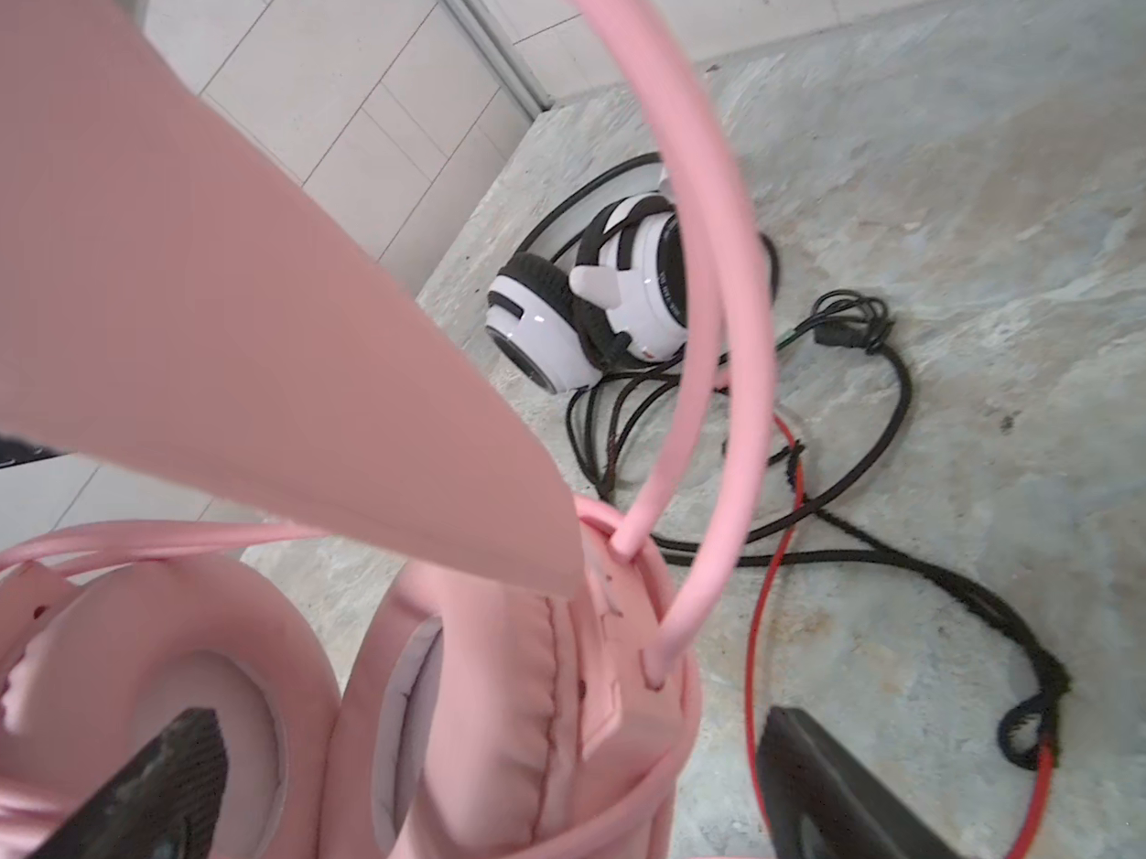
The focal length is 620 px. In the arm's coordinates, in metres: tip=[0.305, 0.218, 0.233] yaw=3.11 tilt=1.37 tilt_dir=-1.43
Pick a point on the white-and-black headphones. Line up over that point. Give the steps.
White-and-black headphones: at (589, 304)
Spot straight below the gripper: (558, 786)
Gap right in the picture ≈ -0.020 m (measured in the arm's xy plane; from this camera angle, the point appears right of the landing spot)
Gap up in the picture ≈ 0.270 m
Picture right, in the arm's axes = (cos(yaw), sin(yaw)) = (cos(3.11), sin(3.11)) = (-1.000, 0.032)
Picture up, in the arm's axes = (-sin(yaw), cos(yaw)) = (-0.032, -1.000)
Move = gap right · picture right + gap up · picture up = -0.020 · (-1.000, 0.032) + 0.270 · (-0.032, -1.000) = (0.011, -0.271) m
New position = tip + move = (0.305, 0.218) + (0.011, -0.271) = (0.316, -0.053) m
Length of the move = √(0.011² + (-0.271)²) = 0.271 m
Lined up already (within 0.02 m)? 0.271 ≥ 0.02, so no
